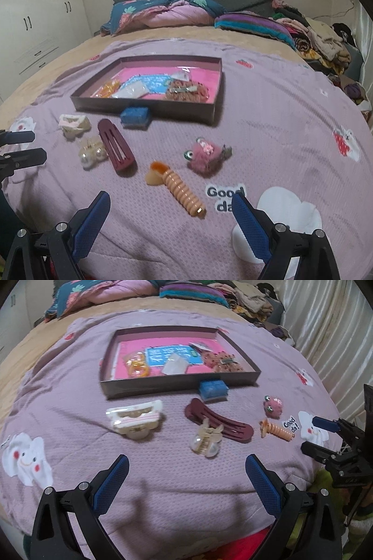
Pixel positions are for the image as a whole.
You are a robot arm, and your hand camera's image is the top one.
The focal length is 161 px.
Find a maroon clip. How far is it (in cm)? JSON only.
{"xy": [116, 145], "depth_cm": 22.6}
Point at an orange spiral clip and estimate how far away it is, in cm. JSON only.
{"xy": [180, 190], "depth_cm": 17.0}
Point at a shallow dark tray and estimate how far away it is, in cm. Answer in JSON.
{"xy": [181, 109], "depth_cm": 23.6}
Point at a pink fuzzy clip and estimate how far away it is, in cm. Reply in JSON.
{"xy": [205, 156], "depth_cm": 17.8}
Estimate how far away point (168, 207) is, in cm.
16.8
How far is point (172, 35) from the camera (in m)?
0.757
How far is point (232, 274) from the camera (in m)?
0.116
